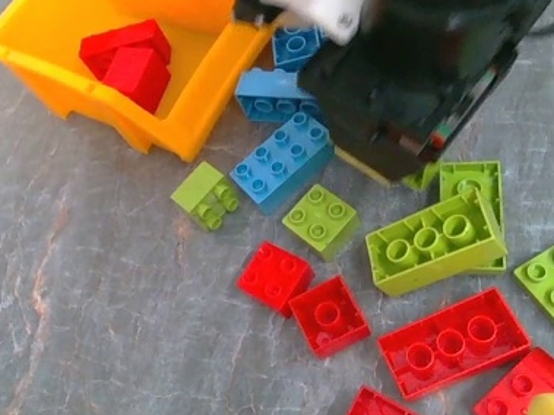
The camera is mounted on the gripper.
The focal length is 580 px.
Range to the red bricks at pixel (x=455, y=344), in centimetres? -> 29.0 cm
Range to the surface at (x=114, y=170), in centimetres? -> 41.5 cm
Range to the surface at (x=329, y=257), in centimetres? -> 33.9 cm
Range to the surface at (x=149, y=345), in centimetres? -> 34.7 cm
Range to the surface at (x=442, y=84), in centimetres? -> 23.3 cm
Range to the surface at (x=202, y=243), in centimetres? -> 36.9 cm
